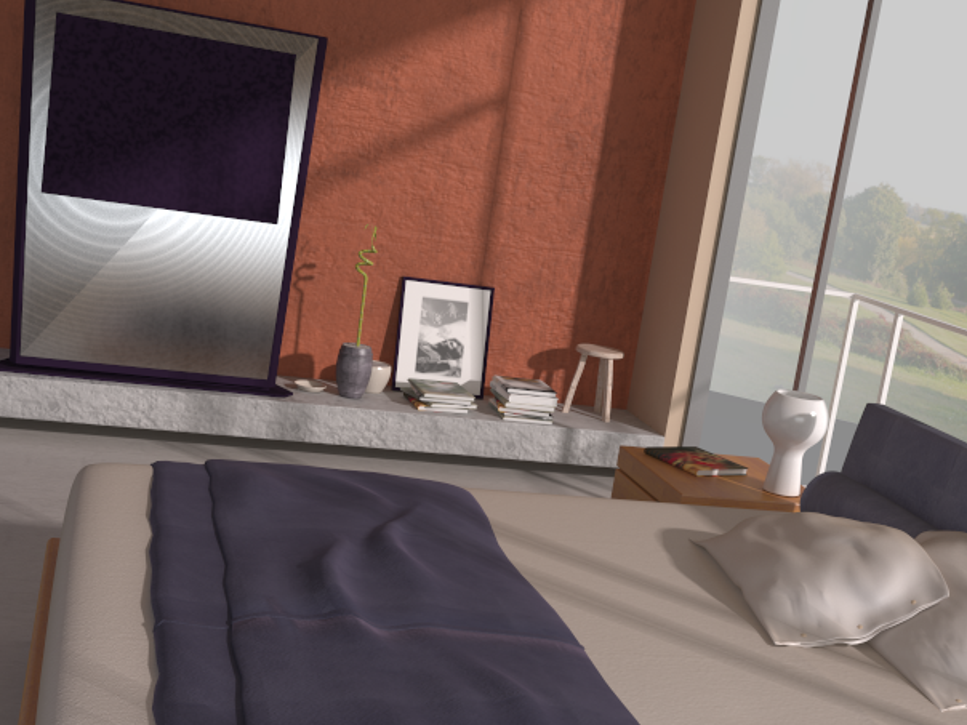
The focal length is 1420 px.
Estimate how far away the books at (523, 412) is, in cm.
684.9
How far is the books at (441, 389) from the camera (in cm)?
672.2
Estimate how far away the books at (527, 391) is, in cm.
682.9
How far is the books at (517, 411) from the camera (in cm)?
685.1
